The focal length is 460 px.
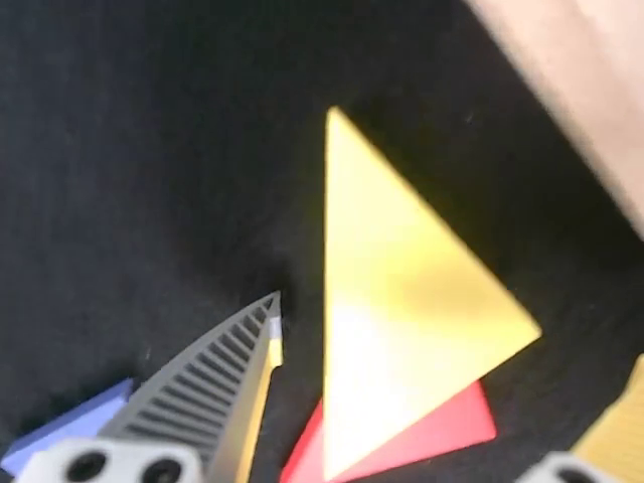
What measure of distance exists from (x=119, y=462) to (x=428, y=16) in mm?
93

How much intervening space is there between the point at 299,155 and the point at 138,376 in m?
0.076

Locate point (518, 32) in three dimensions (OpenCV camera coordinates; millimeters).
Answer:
(39, -38, 86)

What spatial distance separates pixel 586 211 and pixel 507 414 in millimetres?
65

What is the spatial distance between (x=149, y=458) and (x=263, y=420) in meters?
0.068

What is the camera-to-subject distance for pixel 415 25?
0.291ft

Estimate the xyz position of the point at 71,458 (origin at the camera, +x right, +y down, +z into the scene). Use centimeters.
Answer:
(-3.6, 3.3, 6.8)

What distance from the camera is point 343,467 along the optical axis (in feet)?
0.393

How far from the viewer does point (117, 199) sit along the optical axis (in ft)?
0.334

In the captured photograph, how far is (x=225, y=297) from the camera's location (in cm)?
11.4

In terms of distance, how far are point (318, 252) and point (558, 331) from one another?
69mm

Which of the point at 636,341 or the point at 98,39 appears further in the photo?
the point at 636,341

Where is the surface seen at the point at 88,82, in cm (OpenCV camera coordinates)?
(-4.4, -3.0, 9.0)

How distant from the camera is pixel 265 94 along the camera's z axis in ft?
0.302

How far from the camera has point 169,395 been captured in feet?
0.289

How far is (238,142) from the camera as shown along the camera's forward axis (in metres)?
0.096

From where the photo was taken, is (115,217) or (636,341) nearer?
(115,217)

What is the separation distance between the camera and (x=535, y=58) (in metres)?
0.088

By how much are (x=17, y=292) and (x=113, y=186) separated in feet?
0.129

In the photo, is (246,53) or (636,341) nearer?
(246,53)

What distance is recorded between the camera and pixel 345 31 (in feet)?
0.289
